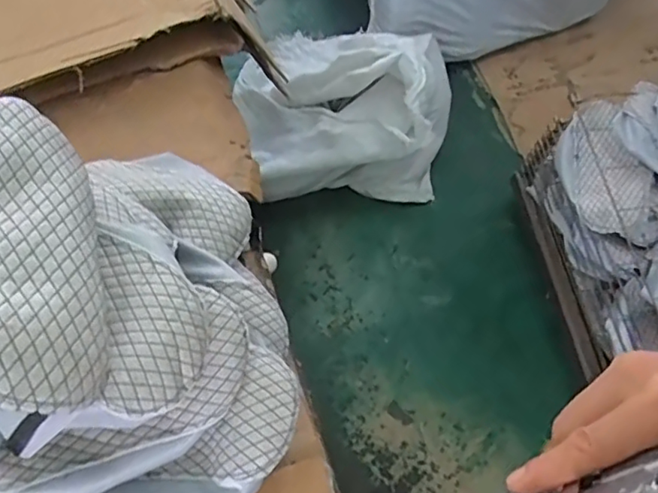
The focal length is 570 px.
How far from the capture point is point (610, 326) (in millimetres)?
1289

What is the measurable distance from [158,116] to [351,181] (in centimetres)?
78.0

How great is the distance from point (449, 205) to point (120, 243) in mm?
1241

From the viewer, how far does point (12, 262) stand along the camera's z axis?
0.486 meters

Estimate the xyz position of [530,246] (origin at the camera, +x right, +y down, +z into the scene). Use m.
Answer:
(0.577, -0.001, 1.630)

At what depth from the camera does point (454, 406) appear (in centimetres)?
142.9

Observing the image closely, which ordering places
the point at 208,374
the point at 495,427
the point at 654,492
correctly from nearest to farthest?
the point at 654,492 → the point at 208,374 → the point at 495,427

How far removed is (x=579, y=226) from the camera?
4.295 ft

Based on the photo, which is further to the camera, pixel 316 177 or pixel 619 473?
pixel 316 177

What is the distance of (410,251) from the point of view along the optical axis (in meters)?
1.611

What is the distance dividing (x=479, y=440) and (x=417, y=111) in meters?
0.837

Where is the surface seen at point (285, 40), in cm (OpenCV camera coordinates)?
(-13.0, -60.6, 167.9)

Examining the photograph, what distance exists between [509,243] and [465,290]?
210mm

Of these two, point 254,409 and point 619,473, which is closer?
point 619,473

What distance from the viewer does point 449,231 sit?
5.362 ft

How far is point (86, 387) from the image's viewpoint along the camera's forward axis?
47.4 centimetres

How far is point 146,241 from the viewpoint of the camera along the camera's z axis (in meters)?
0.590

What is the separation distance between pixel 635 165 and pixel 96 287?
3.836ft

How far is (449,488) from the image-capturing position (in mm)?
1354

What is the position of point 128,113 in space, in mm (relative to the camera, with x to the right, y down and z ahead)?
(-330, -219, 937)

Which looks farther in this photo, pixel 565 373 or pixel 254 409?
pixel 565 373

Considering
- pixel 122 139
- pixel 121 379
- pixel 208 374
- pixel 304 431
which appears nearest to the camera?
pixel 121 379

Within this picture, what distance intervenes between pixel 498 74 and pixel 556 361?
0.978 m
